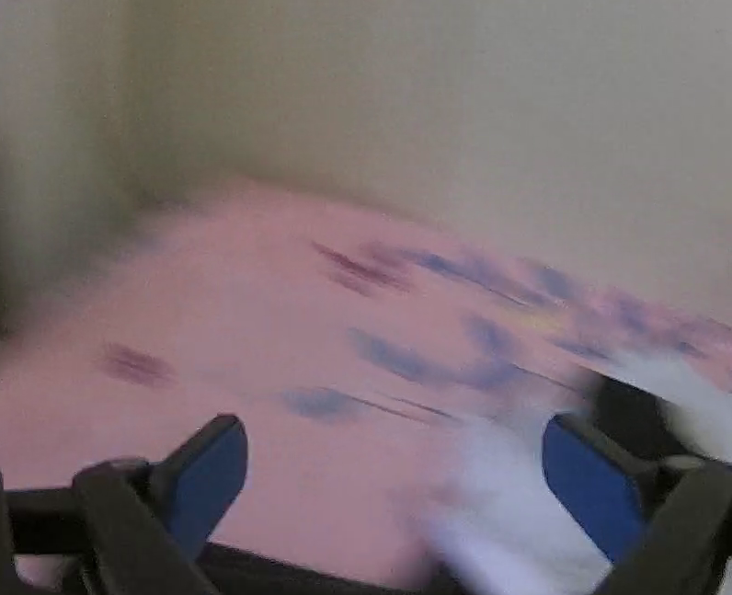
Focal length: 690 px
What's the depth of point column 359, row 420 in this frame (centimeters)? 38.9 centimeters
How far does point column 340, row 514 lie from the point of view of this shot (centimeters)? 33.3 centimeters
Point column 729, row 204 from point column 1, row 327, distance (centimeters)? 60.9 centimeters
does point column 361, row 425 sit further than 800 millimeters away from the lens No
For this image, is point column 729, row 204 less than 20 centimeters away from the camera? No
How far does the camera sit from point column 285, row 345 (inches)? 16.9 inches
